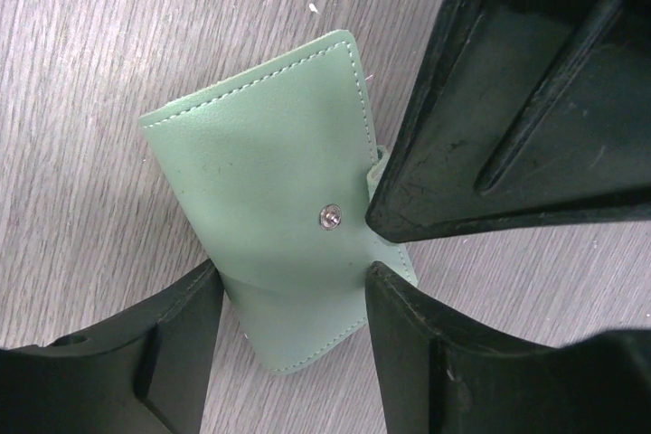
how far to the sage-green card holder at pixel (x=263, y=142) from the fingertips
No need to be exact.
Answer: 5 centimetres.
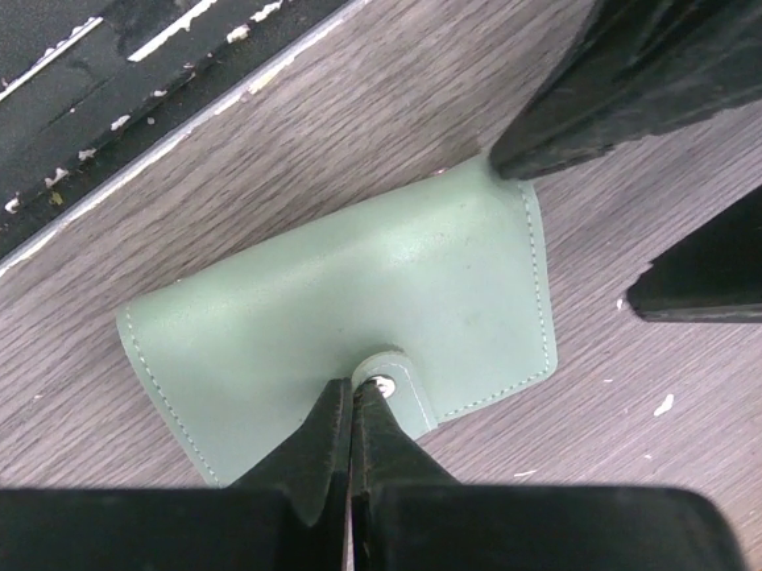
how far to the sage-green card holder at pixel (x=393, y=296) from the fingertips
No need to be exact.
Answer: 3 centimetres.
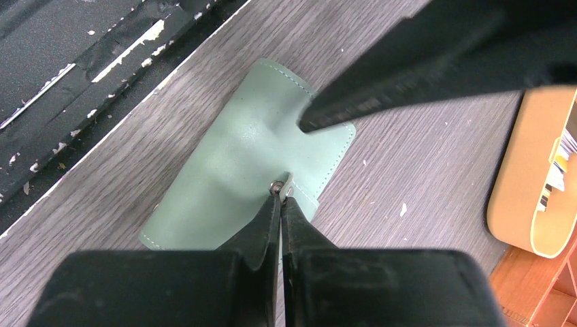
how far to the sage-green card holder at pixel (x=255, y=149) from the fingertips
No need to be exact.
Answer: 3 centimetres.
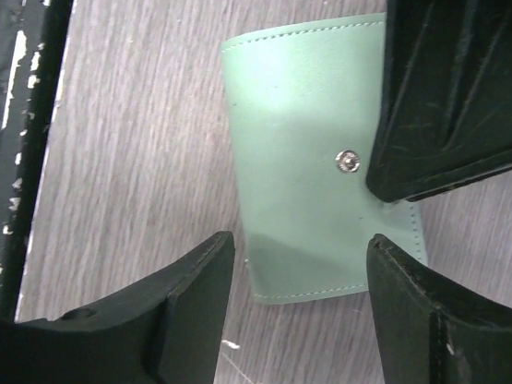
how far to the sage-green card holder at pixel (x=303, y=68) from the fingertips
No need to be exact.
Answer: 6 centimetres.
